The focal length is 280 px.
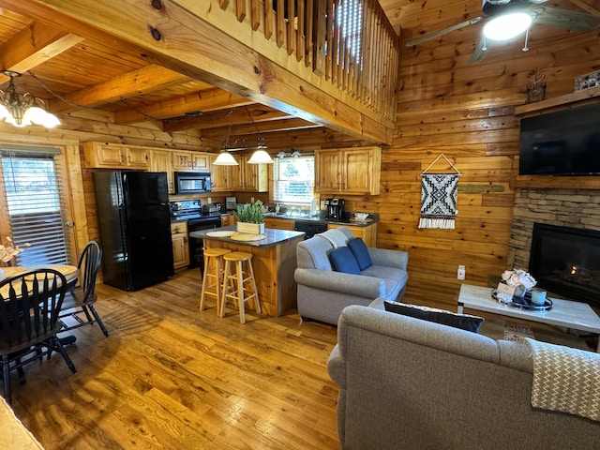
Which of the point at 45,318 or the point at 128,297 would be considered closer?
the point at 45,318

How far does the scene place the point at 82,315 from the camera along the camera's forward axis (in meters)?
3.29

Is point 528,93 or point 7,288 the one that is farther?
point 528,93

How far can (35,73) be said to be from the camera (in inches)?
113

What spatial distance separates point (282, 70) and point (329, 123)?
2.42 ft

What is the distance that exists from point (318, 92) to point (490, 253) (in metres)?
3.27

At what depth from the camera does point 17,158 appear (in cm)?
344

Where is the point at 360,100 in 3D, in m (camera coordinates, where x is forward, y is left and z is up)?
(3.04, -0.65, 1.34)

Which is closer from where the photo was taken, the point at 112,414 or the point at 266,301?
the point at 112,414

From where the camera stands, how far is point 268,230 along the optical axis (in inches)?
150

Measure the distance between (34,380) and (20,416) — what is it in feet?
1.45

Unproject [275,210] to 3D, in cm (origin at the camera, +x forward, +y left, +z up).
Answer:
(573, 50, 30)

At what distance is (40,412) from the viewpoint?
194 cm

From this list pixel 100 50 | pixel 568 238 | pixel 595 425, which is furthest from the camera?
pixel 568 238

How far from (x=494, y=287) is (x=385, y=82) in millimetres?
2918

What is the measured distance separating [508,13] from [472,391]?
2131 millimetres

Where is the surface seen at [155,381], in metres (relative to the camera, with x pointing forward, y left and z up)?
(2.24, 1.15, -1.24)

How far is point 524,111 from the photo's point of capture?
130 inches

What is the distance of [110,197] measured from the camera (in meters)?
3.94

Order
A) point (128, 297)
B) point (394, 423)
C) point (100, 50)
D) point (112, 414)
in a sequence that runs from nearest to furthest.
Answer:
point (394, 423), point (112, 414), point (100, 50), point (128, 297)

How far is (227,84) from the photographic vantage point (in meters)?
1.61

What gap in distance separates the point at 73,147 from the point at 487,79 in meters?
5.62

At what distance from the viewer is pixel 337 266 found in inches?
121
